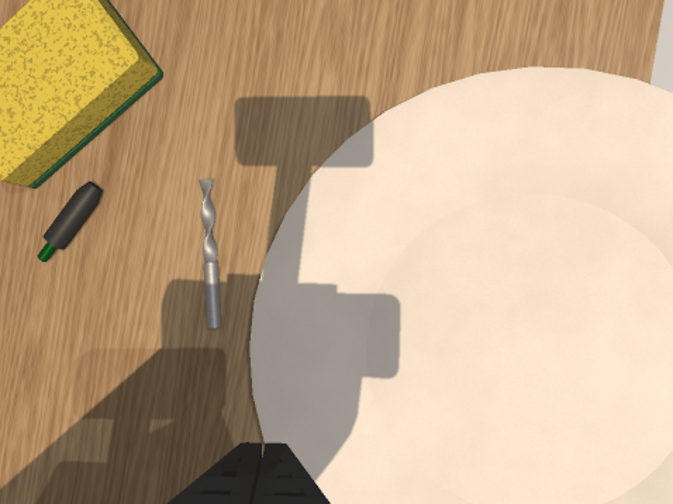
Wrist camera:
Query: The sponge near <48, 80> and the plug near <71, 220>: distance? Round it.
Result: 7 centimetres
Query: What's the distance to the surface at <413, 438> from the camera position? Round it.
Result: 30 centimetres
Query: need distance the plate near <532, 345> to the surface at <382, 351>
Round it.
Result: 7 centimetres
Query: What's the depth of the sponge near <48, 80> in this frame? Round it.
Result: 31 centimetres
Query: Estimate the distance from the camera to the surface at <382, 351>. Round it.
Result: 30 centimetres
